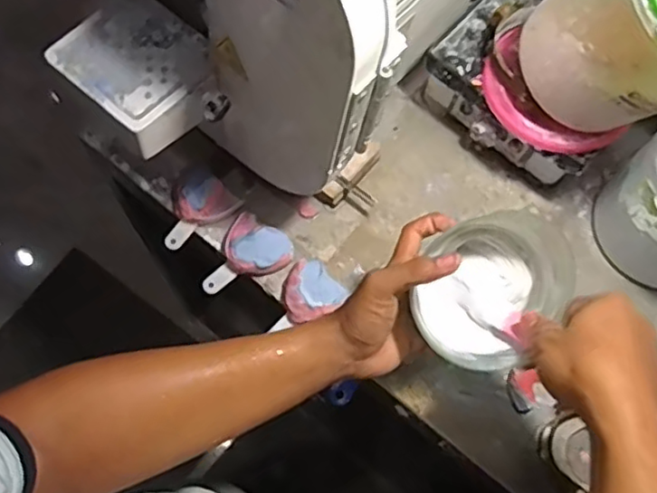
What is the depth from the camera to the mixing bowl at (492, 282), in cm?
52.3
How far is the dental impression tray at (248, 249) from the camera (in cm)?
68.4
